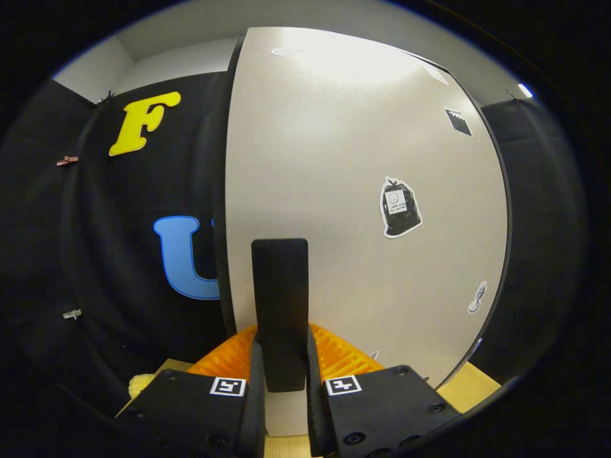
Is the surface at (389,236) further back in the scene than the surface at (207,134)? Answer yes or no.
no
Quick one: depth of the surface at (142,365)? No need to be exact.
approximately 0.47 metres
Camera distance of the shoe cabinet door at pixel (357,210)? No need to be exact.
approximately 0.16 metres
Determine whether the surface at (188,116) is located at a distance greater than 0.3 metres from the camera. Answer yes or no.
yes
